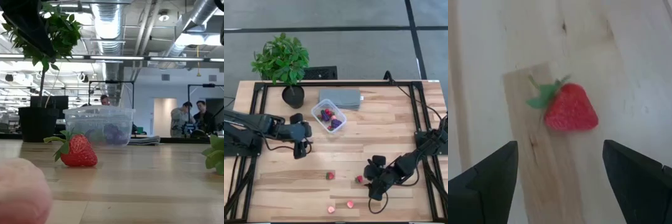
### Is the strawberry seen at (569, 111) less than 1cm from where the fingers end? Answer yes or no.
no

